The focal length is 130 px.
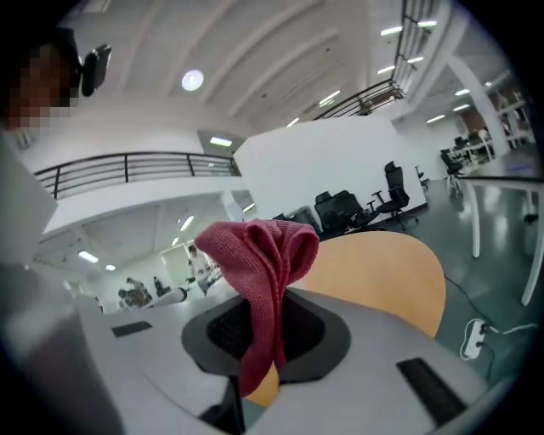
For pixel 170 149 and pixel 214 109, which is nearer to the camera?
pixel 170 149

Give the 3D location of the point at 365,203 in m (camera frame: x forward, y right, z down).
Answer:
(2.415, 2.109, -0.440)

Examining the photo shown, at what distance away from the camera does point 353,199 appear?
2451 millimetres

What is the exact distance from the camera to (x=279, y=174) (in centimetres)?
331.9

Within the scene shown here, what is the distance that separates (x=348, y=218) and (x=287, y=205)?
157.6 centimetres

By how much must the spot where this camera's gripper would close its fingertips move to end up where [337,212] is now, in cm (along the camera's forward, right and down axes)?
(229.7, 138.3, -26.9)

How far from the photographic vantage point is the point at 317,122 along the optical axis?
8.320 feet

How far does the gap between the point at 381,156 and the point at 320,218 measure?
1.938 metres

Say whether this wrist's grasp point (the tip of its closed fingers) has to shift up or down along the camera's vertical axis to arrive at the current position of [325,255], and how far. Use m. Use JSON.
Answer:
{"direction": "down", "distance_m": 0.149}

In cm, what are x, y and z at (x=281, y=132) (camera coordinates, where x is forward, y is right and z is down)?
(302.0, 35.9, -245.0)

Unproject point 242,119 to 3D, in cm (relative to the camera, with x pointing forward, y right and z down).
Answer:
(537.7, -128.4, -523.3)

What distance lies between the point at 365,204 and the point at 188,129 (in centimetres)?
538.0

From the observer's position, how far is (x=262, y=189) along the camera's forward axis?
3.693 metres

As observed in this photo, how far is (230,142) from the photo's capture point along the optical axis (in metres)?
5.320

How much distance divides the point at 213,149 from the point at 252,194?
336.6 centimetres

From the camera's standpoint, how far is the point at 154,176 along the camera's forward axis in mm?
2199

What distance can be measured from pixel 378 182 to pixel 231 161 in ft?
14.034

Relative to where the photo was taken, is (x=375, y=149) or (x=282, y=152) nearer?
(x=375, y=149)

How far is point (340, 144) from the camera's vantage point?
2422 millimetres

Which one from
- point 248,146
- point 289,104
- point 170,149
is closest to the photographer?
point 170,149

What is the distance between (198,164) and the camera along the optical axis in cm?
316.8

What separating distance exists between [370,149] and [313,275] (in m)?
3.107

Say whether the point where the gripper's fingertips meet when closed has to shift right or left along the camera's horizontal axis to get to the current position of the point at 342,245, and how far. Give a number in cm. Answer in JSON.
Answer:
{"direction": "right", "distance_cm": 49.5}

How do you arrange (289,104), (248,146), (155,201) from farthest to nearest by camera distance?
(289,104)
(248,146)
(155,201)

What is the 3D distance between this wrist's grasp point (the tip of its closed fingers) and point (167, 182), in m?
3.111

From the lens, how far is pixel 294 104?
546.7 centimetres

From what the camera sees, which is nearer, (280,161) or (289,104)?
(280,161)
